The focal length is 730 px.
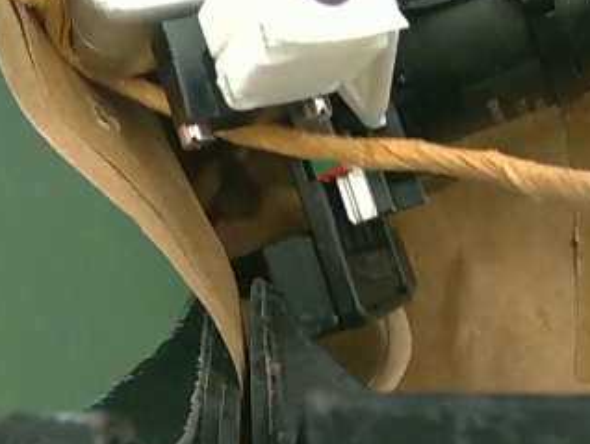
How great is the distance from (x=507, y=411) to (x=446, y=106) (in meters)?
0.142

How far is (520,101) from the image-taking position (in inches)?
6.77

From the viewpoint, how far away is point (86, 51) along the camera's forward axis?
109mm

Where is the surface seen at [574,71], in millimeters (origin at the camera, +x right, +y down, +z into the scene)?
(63, -34, 166)

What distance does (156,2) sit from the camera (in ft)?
0.320

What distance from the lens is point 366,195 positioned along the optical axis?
151 mm

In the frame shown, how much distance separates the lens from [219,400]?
0.085 meters

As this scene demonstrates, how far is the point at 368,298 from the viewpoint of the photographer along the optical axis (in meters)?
0.152

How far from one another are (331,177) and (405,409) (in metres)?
0.119

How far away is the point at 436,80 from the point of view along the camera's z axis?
166 mm

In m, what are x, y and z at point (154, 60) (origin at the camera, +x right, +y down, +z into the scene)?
(-0.021, -0.024, 0.106)

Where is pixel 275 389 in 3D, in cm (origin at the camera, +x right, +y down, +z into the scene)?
(-0.2, 2.0, 8.7)

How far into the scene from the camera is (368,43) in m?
0.095

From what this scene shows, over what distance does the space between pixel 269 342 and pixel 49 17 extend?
59 mm

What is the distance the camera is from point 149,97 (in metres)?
0.115
